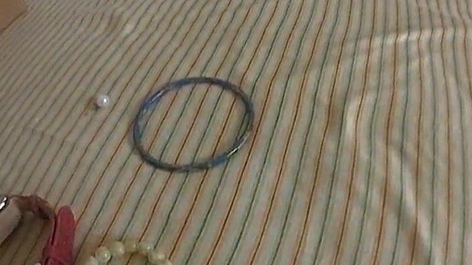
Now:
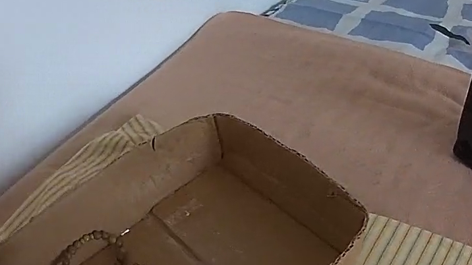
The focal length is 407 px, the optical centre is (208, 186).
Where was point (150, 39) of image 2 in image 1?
out of view
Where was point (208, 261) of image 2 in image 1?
out of view
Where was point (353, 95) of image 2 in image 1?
out of view
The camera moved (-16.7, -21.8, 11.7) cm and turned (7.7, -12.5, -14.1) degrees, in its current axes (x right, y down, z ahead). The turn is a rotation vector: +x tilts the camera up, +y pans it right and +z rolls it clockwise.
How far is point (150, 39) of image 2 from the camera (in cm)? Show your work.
Same point in image 1: out of view, so can't triangulate
Depth by eye ≈ 51.2 cm
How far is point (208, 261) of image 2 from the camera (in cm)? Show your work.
Same point in image 1: out of view, so can't triangulate
Depth by eye ≈ 30.3 cm
